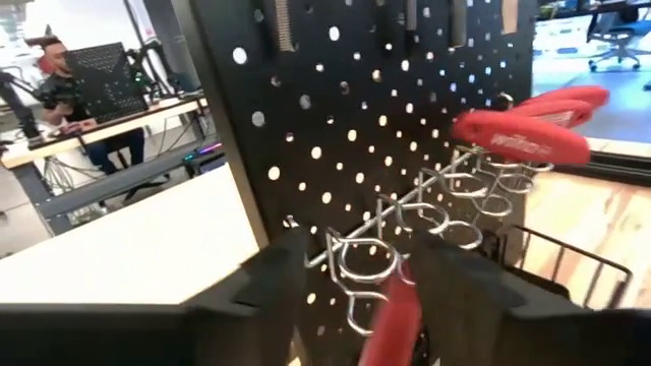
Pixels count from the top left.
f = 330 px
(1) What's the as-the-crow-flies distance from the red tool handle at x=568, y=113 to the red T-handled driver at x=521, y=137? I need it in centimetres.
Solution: 4.7 centimetres
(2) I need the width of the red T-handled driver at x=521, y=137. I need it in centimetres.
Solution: 2.6 centimetres
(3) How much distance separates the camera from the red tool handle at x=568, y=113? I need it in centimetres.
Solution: 20.8 centimetres
